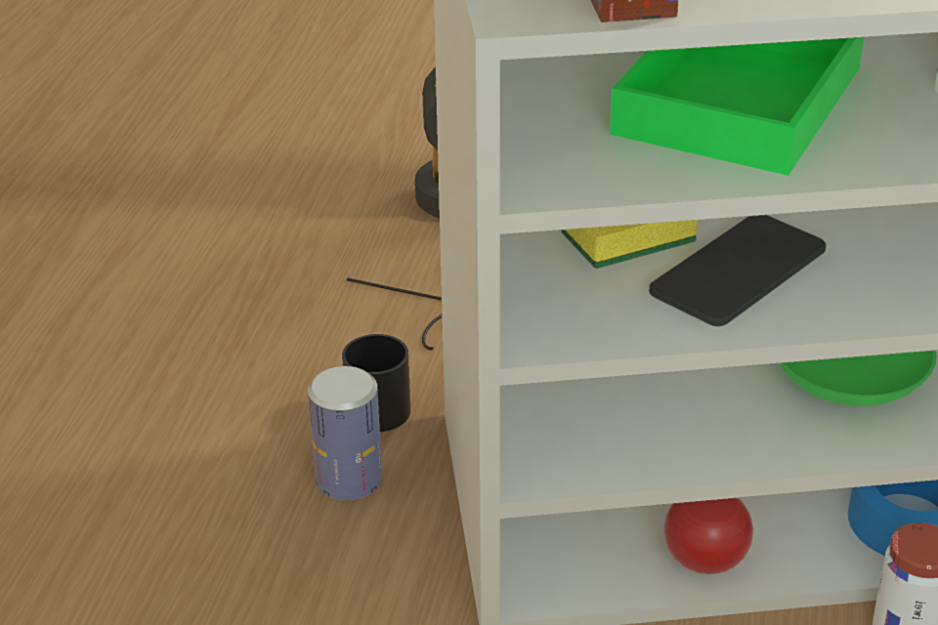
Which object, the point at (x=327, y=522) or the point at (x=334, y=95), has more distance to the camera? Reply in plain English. the point at (x=334, y=95)
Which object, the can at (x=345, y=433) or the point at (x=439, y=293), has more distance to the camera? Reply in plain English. the point at (x=439, y=293)
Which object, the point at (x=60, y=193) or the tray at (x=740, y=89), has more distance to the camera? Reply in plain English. the point at (x=60, y=193)
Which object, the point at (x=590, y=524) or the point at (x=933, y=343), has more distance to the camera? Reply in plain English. the point at (x=590, y=524)
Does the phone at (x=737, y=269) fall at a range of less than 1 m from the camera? no
